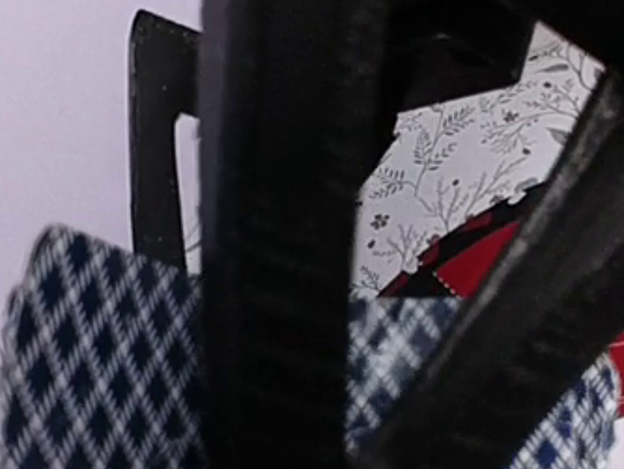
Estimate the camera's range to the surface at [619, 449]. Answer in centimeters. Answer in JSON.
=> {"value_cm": 28.7}
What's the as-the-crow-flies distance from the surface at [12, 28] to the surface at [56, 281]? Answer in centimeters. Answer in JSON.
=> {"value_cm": 55.7}
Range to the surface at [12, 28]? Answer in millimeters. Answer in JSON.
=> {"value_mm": 511}
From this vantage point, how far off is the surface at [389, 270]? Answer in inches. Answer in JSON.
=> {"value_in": 18.6}
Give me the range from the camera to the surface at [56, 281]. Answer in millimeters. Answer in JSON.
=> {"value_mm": 50}
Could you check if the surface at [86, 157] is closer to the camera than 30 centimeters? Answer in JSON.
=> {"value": false}
